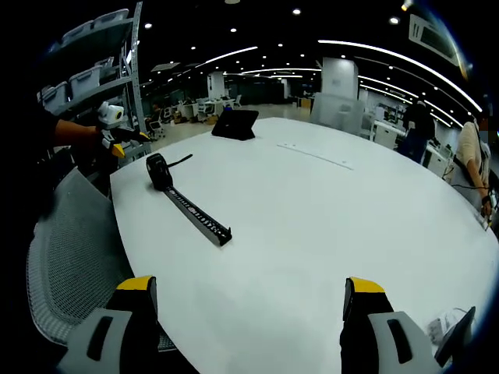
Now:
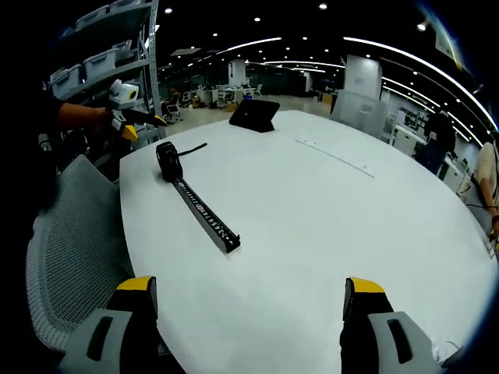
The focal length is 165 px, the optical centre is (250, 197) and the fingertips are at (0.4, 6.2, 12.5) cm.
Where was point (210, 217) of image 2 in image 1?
[202, 217]
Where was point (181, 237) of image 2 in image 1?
[176, 237]
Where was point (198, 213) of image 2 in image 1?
[190, 215]
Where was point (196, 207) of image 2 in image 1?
[188, 210]
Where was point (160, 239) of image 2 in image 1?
[156, 242]
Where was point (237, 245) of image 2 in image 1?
[229, 237]
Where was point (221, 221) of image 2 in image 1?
[213, 219]
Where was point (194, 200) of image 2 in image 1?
[186, 204]
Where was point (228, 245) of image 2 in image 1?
[220, 238]
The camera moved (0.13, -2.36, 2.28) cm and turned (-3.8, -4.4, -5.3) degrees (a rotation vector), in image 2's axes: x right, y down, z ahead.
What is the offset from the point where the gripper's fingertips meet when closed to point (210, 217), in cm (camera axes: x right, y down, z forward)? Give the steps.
In image 1: (202, 217)
Lens distortion: small
Corrected for the turn = (202, 217) rotated by (3.8, 4.4, 5.3) degrees = (215, 202)
Disparity in y = 202 - 217 = -15 px
Pixels from centre = 202 - 197 = 5 px
Depth = (focal length * move down - pixels from centre * move ahead) / disparity = (165 * (-2.36) - 5 * 2.28) / (-15) = (-389.4 - 11.4) / (-15) = -400.8 / (-15) = 26.7 cm
Right of the camera: about -6.7 cm
Down from the camera: about 3.4 cm
From the fingertips = (right, down, depth) - fingertips = (-6.7, 3.4, 26.7) - (0.4, 6.2, 12.5) = (-7.1, -2.8, 14.2) cm
Between the fingers? no
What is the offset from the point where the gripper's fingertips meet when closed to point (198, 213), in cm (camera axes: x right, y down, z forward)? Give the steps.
In image 1: (190, 215)
Lens distortion: small
Corrected for the turn = (190, 215) rotated by (3.8, 4.4, 5.3) degrees = (203, 199)
Disparity in y = 199 - 213 = -14 px
Pixels from centre = 199 - 197 = 2 px
Depth = (focal length * move down - pixels from centre * move ahead) / disparity = (165 * (-2.36) - 2 * 2.28) / (-14) = (-389.4 - 4.56) / (-14) = -393.96 / (-14) = 28.1 cm
Right of the camera: about -9.3 cm
Down from the camera: about 2.9 cm
From the fingertips = (right, down, depth) - fingertips = (-9.3, 2.9, 28.1) - (0.4, 6.2, 12.5) = (-9.7, -3.3, 15.6) cm
Between the fingers? no
